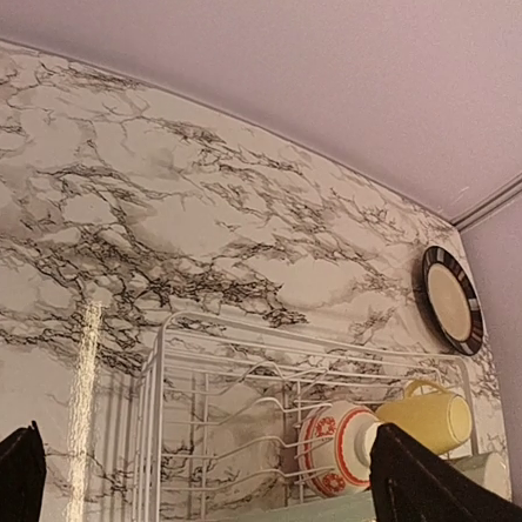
(1) To centre the yellow cup in the shot, which way should the camera pan, right or left?
A. right B. left
Solution: A
(2) If the gripper must move toward the yellow cup, should it shift left or right in the camera image?
A. left B. right
Solution: B
